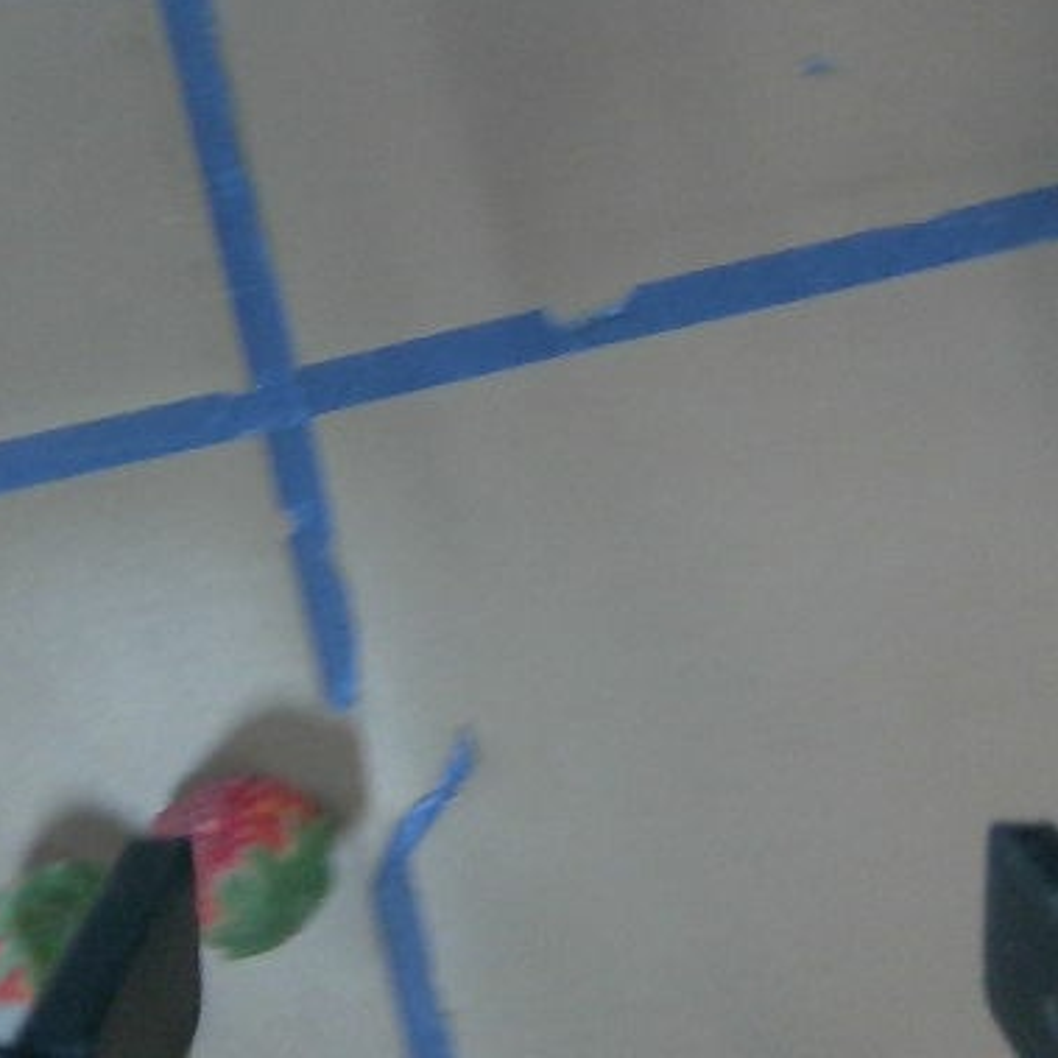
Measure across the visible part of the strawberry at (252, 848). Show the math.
Actual span ≈ 3.0 cm
Endpoints: (220, 783), (293, 933)
Apparent span = √((293 - 220)² + (933 - 783)²) = 167 px
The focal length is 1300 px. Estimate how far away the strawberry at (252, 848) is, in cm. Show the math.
Depth = focal length × actual span / apparent span = 1300 × 3.0 / 167 = 23.4 cm
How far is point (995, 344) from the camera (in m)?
0.244
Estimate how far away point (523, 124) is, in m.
0.242
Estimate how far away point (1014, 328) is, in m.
0.244
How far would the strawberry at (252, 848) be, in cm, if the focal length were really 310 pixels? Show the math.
Depth = focal length × actual span / apparent span = 310 × 3.0 / 167 = 5.6 cm
